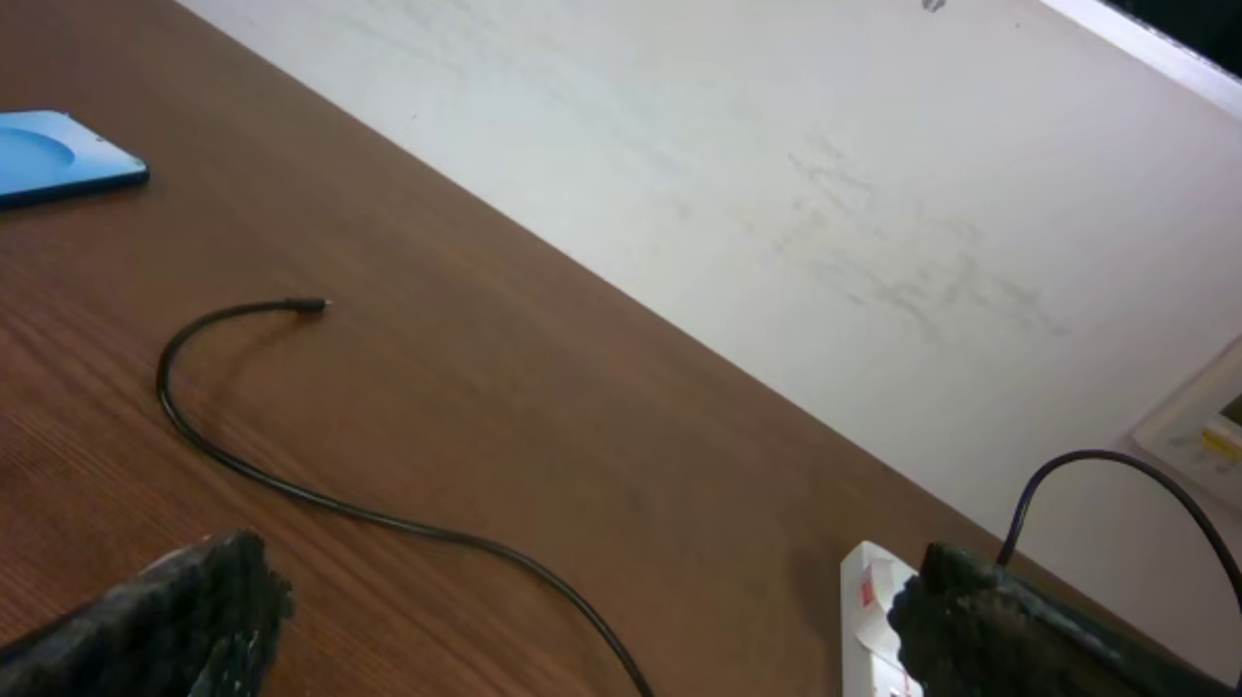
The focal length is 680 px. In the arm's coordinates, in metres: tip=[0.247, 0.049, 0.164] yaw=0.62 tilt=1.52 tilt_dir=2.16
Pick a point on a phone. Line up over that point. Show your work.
Phone: at (17, 157)
Spot straight below the gripper: below the image
Offset right in the image ≈ -0.272 m
Offset up in the image ≈ 0.290 m
Image right, in the arm's axes = (cos(yaw), sin(yaw)) = (cos(0.62), sin(0.62)) = (0.814, 0.581)
Image up, in the arm's axes = (-sin(yaw), cos(yaw)) = (-0.581, 0.814)
Move = offset right × image right + offset up × image up = -0.272 × (0.814, 0.581) + 0.290 × (-0.581, 0.814) = (-0.390, 0.078) m
New position = tip + move = (0.247, 0.049) + (-0.390, 0.078) = (-0.143, 0.127) m
Distance to move = √((-0.390)² + 0.078²) = 0.398 m
Lined up before moving (within 0.02 m)? 0.398 ≥ 0.02, so no
